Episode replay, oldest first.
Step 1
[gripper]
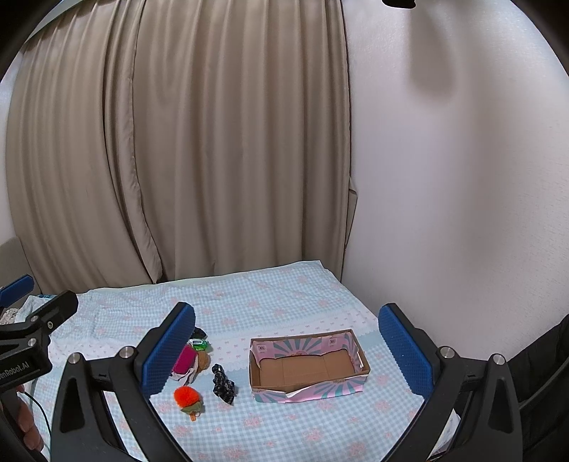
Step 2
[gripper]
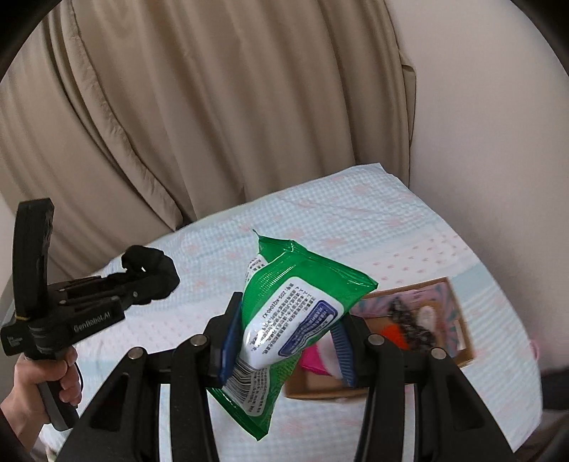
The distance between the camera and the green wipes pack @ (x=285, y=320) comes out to 8.4 cm.
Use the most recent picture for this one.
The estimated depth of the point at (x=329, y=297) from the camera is 8.9 cm.
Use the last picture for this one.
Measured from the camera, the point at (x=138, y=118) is 59.0 cm away.
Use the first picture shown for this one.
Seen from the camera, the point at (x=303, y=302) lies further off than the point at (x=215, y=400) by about 40.7 cm.
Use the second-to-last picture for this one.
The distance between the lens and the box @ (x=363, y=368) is 49.1 cm.
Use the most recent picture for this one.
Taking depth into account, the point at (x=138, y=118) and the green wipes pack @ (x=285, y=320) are 90.8 cm apart.
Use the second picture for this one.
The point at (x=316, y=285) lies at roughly 9.2 cm from the camera.
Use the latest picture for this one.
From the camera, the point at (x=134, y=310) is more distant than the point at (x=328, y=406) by 29.1 cm.
